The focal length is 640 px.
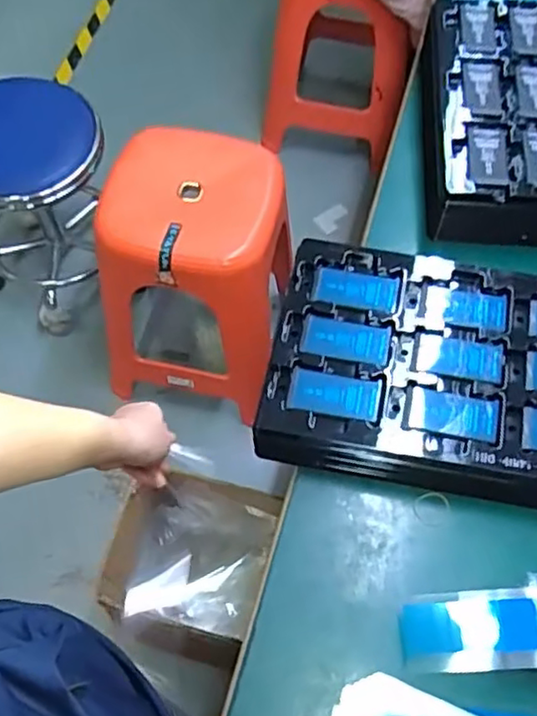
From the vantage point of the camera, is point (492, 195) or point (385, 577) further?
point (492, 195)

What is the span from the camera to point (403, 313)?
2.104ft

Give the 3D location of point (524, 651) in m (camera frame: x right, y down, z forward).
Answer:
(0.209, 0.238, 0.485)

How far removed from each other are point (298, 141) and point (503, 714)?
1562 mm

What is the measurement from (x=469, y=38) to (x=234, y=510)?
80.0 cm

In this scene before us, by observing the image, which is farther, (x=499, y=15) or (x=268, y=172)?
(x=268, y=172)

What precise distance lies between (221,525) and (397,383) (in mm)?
664

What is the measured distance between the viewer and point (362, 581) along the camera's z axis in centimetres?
55.0

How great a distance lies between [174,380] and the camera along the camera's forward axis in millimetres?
1332

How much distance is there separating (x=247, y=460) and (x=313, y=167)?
0.841 m

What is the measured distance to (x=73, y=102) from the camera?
1.368 m

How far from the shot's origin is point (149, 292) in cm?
154.5

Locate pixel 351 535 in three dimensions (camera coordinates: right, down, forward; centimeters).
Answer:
(7.7, 16.5, 57.2)

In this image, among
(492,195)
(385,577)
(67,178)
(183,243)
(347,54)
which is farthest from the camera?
(347,54)

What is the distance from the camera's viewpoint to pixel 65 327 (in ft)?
4.863

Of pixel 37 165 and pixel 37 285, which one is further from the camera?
pixel 37 285

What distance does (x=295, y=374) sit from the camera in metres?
0.607

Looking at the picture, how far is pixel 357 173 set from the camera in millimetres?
1812

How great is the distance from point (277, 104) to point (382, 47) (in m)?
0.289

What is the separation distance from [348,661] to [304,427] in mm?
208

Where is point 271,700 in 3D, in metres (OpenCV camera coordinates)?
(0.002, 0.283, 0.490)

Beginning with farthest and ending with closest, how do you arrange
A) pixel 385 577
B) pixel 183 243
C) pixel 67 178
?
pixel 67 178 > pixel 183 243 > pixel 385 577

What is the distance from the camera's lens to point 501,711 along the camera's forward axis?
1.589 feet
